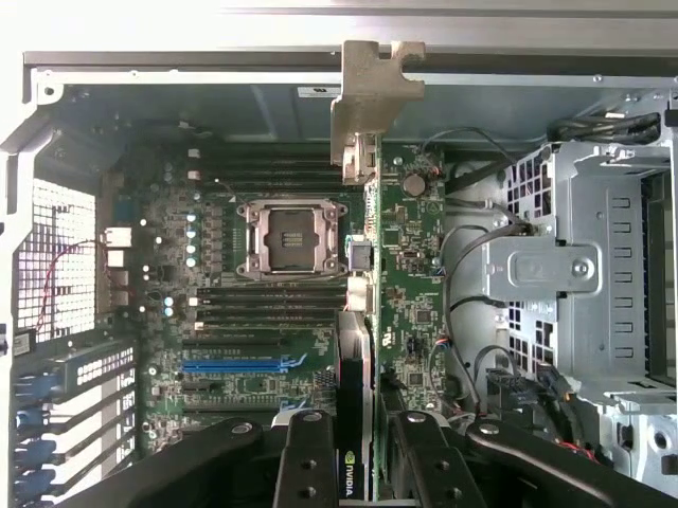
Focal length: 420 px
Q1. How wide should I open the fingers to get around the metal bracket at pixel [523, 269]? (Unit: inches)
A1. 1.9 inches

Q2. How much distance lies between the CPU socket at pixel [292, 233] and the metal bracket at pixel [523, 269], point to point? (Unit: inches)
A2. 7.8 inches

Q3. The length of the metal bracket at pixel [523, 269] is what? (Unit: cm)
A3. 8.7 centimetres

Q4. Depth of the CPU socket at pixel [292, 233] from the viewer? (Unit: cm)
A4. 38.8 centimetres

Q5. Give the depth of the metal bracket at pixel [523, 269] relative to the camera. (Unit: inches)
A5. 12.3 inches

